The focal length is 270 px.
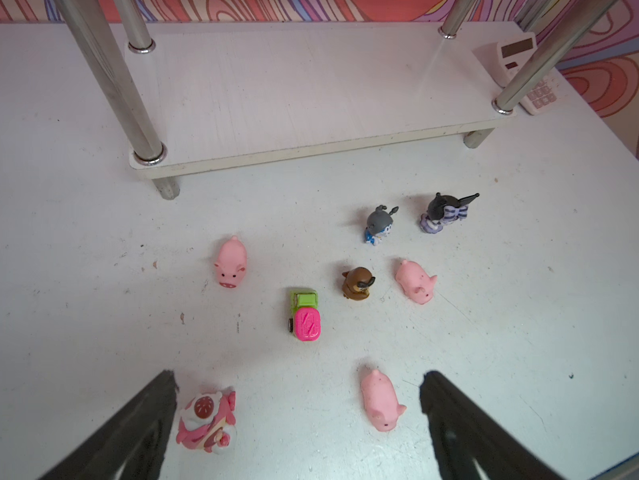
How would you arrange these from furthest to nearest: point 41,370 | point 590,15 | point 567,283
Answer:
point 567,283
point 590,15
point 41,370

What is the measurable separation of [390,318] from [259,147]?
0.23 m

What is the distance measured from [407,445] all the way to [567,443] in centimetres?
17.2

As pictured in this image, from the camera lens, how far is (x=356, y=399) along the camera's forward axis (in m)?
0.27

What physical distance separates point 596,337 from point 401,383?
26.1 centimetres

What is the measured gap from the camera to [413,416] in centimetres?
27.4

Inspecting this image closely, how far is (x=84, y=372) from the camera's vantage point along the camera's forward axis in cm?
22.6

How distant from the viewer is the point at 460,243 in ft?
1.22

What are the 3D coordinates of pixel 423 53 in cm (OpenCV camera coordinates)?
(15.7, -26.8, 42.0)

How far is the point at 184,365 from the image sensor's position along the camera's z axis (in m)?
0.25

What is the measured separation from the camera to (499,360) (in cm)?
31.7

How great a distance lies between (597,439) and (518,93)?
14.94 inches

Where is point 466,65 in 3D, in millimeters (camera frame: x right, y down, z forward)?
(224, -252, 429)

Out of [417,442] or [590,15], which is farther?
[590,15]

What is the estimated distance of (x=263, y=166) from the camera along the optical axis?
353 millimetres

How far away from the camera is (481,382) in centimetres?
30.3

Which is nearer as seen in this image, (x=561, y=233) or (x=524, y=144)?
(x=561, y=233)

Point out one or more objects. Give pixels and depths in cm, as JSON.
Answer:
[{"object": "pink bear", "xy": [205, 419], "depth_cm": 18.4}, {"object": "desk", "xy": [37, 291], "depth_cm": 24.1}, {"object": "pig", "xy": [381, 401], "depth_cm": 25.1}]
